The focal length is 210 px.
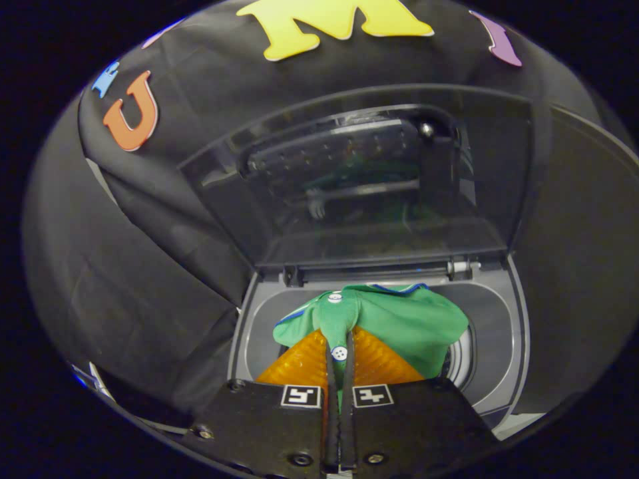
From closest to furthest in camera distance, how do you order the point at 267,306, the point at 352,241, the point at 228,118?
the point at 352,241 → the point at 267,306 → the point at 228,118

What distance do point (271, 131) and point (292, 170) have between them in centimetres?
4.8

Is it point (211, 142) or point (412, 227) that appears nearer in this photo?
point (412, 227)

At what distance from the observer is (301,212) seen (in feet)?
0.743

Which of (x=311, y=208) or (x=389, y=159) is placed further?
(x=311, y=208)

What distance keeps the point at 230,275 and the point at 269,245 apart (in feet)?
2.652

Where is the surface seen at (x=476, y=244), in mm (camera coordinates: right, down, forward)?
(177, 6, 196)

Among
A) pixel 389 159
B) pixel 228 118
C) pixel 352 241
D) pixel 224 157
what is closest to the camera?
pixel 389 159

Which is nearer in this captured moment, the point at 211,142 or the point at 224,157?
the point at 224,157

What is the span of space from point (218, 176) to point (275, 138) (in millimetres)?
86

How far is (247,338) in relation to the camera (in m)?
0.262

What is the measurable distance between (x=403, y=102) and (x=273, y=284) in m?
0.308

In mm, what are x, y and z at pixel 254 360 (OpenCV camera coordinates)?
(-93, 186, 235)

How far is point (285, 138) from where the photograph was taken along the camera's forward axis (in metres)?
0.167

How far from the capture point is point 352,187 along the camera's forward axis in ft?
0.628

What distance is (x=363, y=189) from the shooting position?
0.626ft

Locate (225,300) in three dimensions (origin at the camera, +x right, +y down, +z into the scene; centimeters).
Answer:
(-53.9, 39.0, 109.2)

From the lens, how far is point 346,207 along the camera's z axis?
21.1cm

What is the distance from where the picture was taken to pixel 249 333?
26.5 cm

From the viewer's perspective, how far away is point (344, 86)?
32.6cm

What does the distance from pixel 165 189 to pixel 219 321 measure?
885 millimetres

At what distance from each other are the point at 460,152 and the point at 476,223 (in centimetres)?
9.3

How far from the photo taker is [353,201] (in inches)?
8.02
